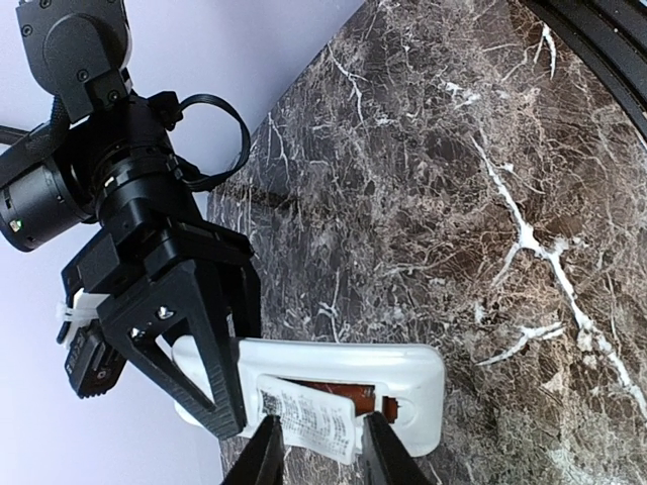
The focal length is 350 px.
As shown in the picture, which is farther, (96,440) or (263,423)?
(96,440)

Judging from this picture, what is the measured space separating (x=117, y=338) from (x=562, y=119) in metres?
0.312

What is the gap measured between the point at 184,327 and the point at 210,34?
1.806ft

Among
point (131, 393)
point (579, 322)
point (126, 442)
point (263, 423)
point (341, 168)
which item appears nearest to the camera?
point (263, 423)

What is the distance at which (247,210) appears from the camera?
596 mm

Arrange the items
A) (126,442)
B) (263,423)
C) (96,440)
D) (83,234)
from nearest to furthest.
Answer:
1. (263,423)
2. (96,440)
3. (126,442)
4. (83,234)

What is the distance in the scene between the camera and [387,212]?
332 millimetres

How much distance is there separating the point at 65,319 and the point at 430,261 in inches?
10.78

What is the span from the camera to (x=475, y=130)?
26.2 centimetres

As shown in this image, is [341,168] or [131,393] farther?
[131,393]

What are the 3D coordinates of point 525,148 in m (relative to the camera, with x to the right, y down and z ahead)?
(0.160, -0.073, 0.224)

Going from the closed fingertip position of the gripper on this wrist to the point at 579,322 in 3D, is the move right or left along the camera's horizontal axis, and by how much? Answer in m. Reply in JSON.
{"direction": "right", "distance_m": 0.169}

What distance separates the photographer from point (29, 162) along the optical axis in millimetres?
153

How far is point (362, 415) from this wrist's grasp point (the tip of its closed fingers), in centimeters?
3.1

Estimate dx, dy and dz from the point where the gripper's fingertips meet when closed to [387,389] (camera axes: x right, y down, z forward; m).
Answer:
(0.025, 0.001, 0.029)

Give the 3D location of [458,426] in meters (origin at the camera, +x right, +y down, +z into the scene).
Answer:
(0.112, 0.143, 0.229)

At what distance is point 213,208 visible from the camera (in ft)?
2.449

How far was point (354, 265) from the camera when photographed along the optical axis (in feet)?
1.178

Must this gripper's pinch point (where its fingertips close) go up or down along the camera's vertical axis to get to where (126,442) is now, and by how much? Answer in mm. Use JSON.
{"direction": "down", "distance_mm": 301}

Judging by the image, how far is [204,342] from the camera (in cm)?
13.5

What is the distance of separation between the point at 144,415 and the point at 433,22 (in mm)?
747

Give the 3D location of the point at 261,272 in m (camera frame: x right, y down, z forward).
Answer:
(-0.081, 0.043, 0.517)

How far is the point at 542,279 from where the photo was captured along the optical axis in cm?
20.2

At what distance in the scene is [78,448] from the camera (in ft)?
1.403

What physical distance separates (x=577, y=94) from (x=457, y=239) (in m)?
0.153

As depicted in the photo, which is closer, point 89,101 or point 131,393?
point 89,101

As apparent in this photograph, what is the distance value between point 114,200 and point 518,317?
263 millimetres
